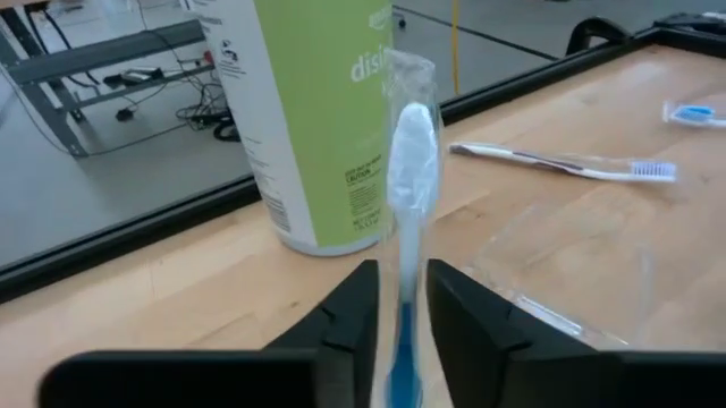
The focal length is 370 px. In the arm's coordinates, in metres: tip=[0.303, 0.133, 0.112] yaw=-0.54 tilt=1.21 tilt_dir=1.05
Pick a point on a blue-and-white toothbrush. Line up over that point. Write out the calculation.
Blue-and-white toothbrush: at (412, 194)
Spot straight below the gripper: (399, 271)
Error right in the picture ≈ 0.004 m
Error up in the picture ≈ 0.009 m
Picture right, in the arm's axes = (cos(yaw), sin(yaw)) = (cos(-0.54), sin(-0.54)) = (0.858, -0.514)
Picture up, in the arm's axes = (-sin(yaw), cos(yaw)) = (0.514, 0.858)
Move = error right × picture right + error up × picture up = 0.004 × (0.858, -0.514) + 0.009 × (0.514, 0.858) = (0.008, 0.006) m
Goal = tip + move = (0.303, 0.133) + (0.008, 0.006) = (0.311, 0.139) m
Distance to move = √(0.008² + 0.006²) = 0.010 m
Lined up before moving (within 0.02 m)? 0.010 < 0.02, so yes
